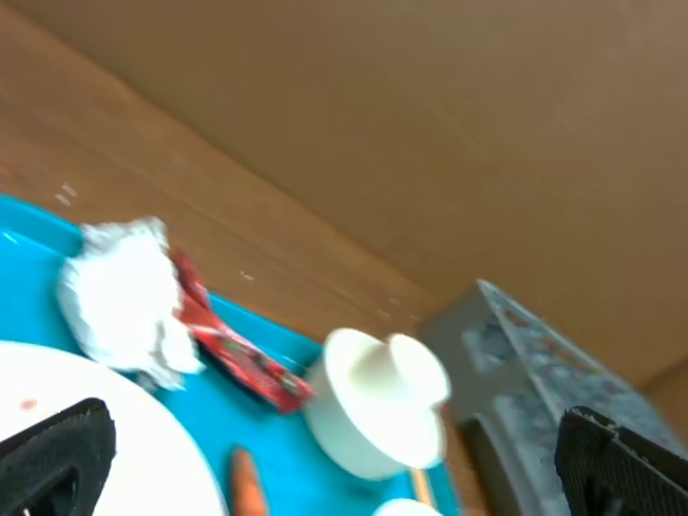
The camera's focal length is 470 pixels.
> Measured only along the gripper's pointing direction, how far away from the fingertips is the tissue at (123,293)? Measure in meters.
Looks like 0.161 meters.
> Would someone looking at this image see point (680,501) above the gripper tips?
No.
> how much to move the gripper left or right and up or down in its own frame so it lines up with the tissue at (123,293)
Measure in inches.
Move 4.8 inches left and 2.5 inches down.
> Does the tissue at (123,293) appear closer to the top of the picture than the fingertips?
Yes.
